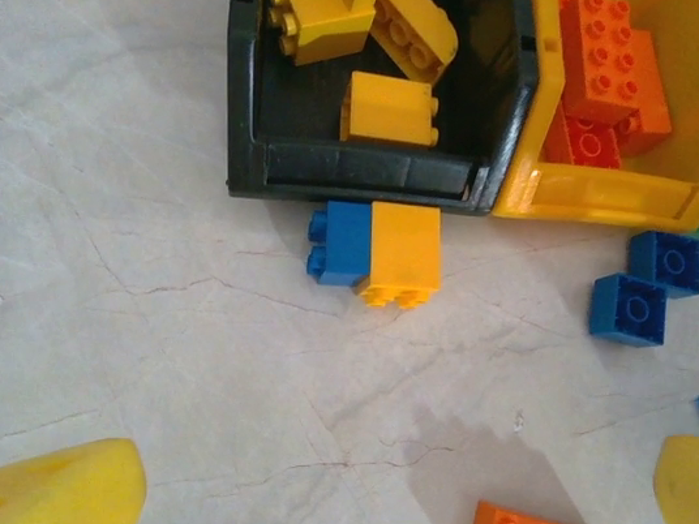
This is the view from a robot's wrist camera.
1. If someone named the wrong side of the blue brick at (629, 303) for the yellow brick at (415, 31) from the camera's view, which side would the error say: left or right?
right
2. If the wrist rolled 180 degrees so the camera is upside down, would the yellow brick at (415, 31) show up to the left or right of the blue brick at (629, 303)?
right
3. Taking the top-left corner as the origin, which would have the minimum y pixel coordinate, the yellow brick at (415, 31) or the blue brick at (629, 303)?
the yellow brick
